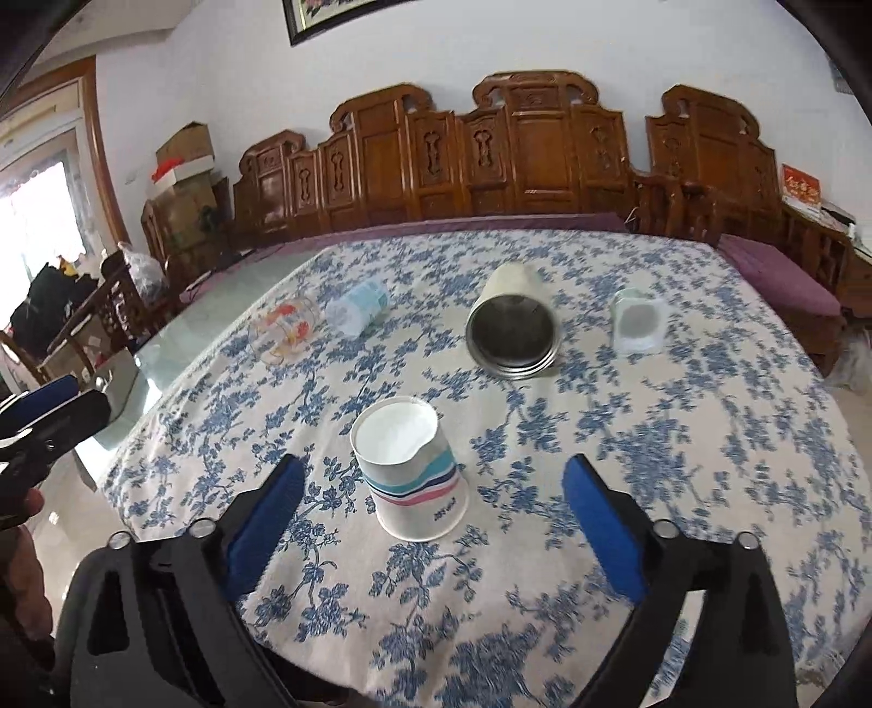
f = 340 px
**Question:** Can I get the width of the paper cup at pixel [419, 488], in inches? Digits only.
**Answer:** 2.1

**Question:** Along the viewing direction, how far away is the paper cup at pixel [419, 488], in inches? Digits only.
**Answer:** 7.3

